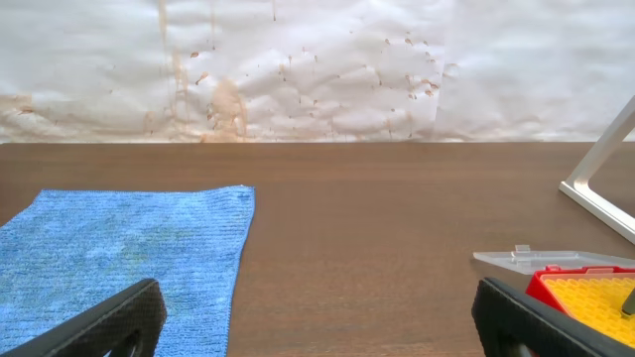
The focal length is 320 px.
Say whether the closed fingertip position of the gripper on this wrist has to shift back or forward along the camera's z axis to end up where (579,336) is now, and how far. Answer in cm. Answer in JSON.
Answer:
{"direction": "back", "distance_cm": 3.5}

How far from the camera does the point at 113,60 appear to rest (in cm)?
53.8

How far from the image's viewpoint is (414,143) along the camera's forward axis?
62.5cm

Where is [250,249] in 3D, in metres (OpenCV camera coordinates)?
(-0.068, 0.078, 0.361)

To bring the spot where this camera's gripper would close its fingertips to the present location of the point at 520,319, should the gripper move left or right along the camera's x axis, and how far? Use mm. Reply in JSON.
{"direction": "right", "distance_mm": 47}

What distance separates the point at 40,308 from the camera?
11.09 inches

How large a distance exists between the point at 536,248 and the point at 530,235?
0.024 m

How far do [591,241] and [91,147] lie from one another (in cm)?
77.9

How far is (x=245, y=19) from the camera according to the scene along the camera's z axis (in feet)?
1.718

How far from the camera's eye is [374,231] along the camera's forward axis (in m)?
0.392

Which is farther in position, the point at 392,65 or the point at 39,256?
the point at 392,65

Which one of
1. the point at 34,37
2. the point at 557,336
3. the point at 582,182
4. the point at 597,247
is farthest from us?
the point at 34,37

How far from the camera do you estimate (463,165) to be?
0.548 metres

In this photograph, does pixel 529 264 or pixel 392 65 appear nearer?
pixel 529 264

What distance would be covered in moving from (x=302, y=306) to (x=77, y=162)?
18.65 inches

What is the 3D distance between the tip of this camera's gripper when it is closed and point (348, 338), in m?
0.201

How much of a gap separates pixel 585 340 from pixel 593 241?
432 mm

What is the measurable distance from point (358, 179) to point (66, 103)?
0.529 metres

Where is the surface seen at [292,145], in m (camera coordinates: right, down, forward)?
(-0.036, -0.065, 0.608)

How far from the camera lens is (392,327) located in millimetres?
279

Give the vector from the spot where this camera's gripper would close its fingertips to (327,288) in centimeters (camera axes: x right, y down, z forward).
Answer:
(1.6, 7.1, 22.0)

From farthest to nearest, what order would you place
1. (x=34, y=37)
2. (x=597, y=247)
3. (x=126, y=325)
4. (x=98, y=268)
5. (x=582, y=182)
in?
(x=34, y=37) → (x=582, y=182) → (x=597, y=247) → (x=98, y=268) → (x=126, y=325)

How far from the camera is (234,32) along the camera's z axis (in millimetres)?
531

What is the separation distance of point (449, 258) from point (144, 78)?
1.807 ft

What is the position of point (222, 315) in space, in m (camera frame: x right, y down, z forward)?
(-0.077, 0.119, 0.280)

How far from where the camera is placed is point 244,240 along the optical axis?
372 millimetres

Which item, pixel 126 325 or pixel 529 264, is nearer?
pixel 126 325
